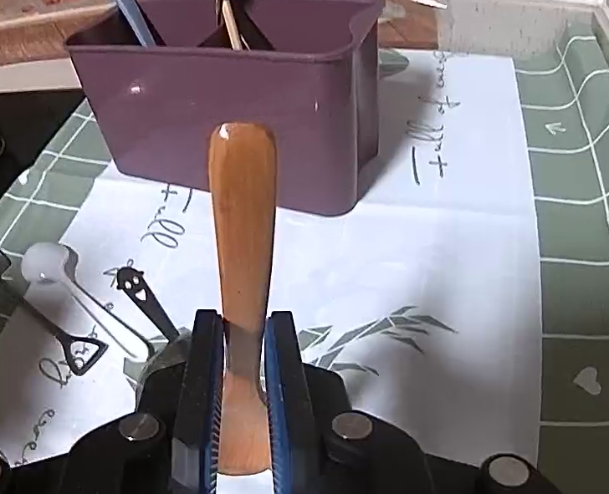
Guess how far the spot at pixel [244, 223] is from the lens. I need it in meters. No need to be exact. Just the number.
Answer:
0.10
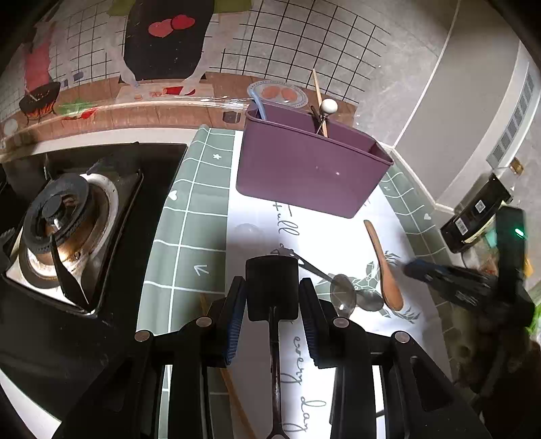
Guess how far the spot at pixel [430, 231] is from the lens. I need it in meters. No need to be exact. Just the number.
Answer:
0.31
